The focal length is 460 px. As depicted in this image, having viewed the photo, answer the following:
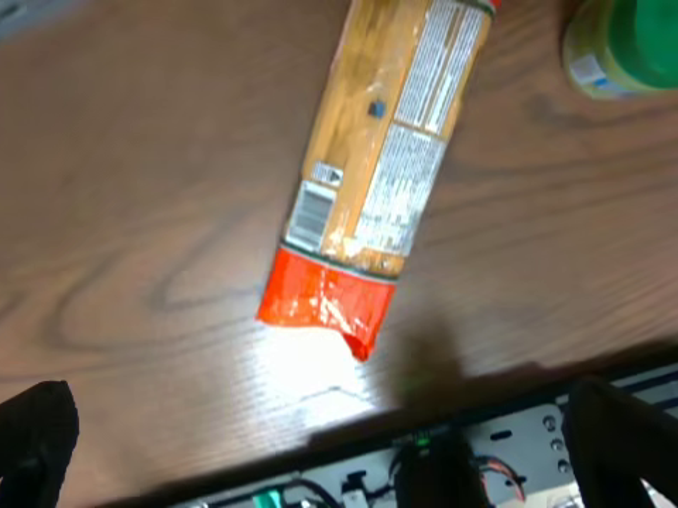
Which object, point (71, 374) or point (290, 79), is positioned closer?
point (290, 79)

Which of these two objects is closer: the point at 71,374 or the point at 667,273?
the point at 667,273

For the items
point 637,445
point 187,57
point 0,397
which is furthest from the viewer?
point 0,397

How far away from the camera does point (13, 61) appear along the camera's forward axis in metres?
0.314

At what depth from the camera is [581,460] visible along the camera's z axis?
0.300 feet

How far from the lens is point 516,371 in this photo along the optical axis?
0.354m

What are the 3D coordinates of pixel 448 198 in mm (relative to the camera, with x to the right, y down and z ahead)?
(77, -39, 327)

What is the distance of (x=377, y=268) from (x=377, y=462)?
5.98 inches

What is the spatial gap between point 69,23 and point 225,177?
0.494 feet

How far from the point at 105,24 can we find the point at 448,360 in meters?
0.347

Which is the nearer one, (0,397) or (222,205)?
(222,205)

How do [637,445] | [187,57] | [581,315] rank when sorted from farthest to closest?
[581,315]
[187,57]
[637,445]

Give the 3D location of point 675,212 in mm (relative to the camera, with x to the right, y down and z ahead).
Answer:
(232, -29, 324)

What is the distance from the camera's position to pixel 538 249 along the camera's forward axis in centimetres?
33.3

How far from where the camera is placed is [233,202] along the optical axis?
1.090ft

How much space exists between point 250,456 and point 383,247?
21.4 cm

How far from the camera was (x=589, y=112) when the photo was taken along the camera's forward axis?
0.312m

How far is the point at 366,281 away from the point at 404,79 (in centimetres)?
13.1

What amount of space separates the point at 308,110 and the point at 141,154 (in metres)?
0.126

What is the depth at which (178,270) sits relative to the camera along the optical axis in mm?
345

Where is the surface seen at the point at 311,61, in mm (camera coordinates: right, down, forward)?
(-19, -131, 309)

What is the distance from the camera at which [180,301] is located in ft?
1.150

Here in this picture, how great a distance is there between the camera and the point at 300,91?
314 mm
